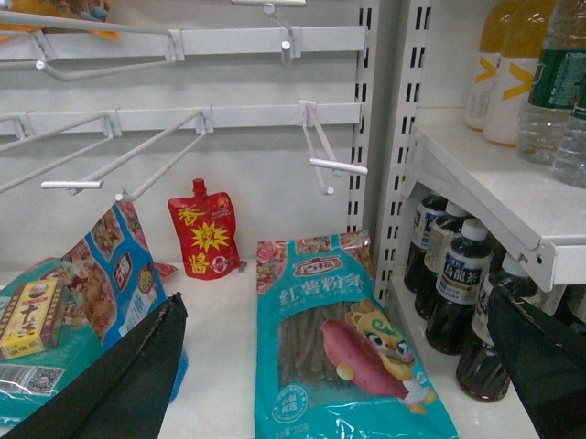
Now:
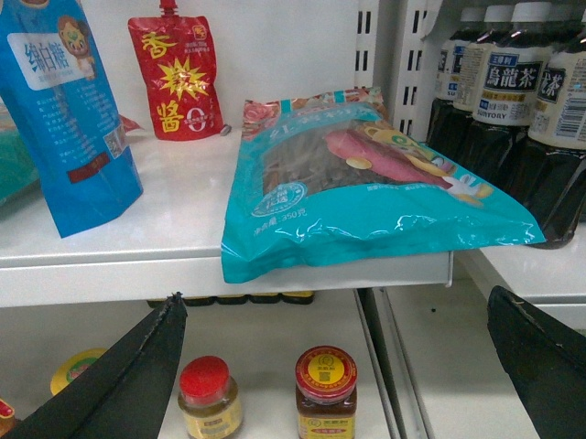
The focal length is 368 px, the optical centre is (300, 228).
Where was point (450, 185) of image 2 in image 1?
[407, 392]
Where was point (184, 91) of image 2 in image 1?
[210, 245]
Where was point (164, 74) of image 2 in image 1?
[194, 235]
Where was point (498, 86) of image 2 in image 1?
[452, 278]
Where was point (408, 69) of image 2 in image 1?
[391, 214]
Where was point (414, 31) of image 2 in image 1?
[395, 188]
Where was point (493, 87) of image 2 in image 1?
[449, 277]
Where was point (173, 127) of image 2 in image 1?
[201, 271]
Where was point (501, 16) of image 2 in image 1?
[456, 212]
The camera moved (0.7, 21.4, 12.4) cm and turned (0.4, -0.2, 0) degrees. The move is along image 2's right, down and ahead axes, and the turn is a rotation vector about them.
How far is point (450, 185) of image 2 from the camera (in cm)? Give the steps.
In image 1: (407, 392)
Lens distortion: small
Without the rotation = (407, 392) rotated by (-0.4, 0.2, 0) degrees = (409, 395)
Disparity in y = 395 - 185 = 210 px
Pixels from centre = 395 - 228 = 167 px
Depth = (focal length * move down - pixels from centre * move ahead) / disparity = (368 * 21.4 - 167 * 12.4) / 210 = (7875.2 - 2070.8) / 210 = 5804.4 / 210 = 27.6 cm
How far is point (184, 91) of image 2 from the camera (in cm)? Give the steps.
In image 1: (210, 245)
Lens distortion: small
Without the rotation = (210, 245) rotated by (-0.4, 0.2, 0) degrees = (211, 248)
Disparity in y = 248 - 91 = 157 px
Pixels from centre = 248 - 228 = 20 px
Depth = (focal length * move down - pixels from centre * move ahead) / disparity = (368 * 21.4 - 20 * 12.4) / 157 = (7875.2 - 248) / 157 = 7627.2 / 157 = 48.6 cm
